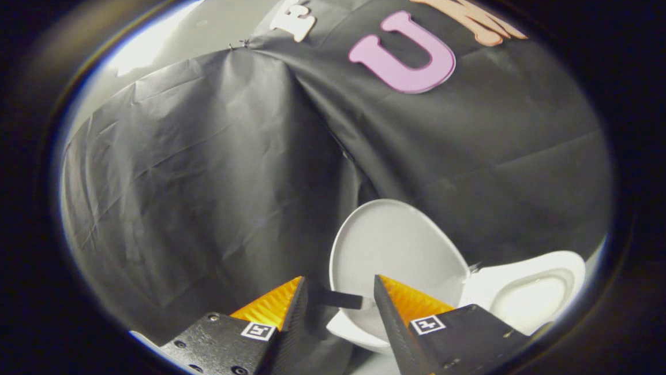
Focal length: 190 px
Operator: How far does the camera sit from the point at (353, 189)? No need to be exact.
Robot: 53cm
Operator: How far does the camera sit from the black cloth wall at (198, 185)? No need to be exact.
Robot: 39cm
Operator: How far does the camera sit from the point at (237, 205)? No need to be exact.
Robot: 41cm
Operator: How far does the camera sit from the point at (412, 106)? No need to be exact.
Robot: 45cm
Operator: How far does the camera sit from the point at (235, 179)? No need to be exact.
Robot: 42cm
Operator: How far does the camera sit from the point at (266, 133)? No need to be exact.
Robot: 48cm
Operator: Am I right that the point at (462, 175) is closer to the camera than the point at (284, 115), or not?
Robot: yes
